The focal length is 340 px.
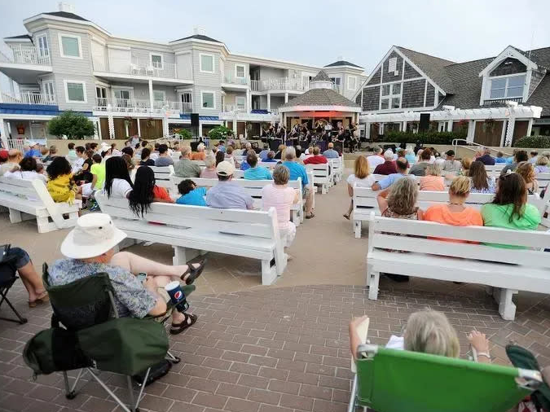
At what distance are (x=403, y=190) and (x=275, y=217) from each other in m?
1.61

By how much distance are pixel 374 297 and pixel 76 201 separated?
5.82m

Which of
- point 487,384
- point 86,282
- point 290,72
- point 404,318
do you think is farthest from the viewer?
point 290,72

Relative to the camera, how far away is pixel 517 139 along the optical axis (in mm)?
18628

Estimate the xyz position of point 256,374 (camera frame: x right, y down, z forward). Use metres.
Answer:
(-0.14, 1.32, 2.65)

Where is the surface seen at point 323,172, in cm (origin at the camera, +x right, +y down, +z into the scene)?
(147, -102, 1019)

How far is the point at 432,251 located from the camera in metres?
3.54

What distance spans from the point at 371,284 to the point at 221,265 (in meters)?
2.16

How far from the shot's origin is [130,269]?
2.86 meters

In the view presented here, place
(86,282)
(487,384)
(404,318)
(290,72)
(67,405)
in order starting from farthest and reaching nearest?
(290,72), (404,318), (67,405), (86,282), (487,384)

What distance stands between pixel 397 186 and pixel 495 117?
19.4 m

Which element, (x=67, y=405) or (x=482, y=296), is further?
(x=482, y=296)

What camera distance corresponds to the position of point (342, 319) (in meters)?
3.41

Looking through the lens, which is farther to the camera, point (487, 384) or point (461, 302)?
point (461, 302)

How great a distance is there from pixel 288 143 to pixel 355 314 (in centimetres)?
2099

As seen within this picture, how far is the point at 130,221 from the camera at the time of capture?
16.8 feet

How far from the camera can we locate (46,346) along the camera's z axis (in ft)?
7.23

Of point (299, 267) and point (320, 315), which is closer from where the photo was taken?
point (320, 315)

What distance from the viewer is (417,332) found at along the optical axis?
5.33 feet

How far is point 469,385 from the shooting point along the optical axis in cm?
145

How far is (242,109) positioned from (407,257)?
3345 cm

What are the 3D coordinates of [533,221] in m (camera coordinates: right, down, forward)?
(2.76, 0.16, 3.50)

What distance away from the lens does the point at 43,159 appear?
1091 centimetres
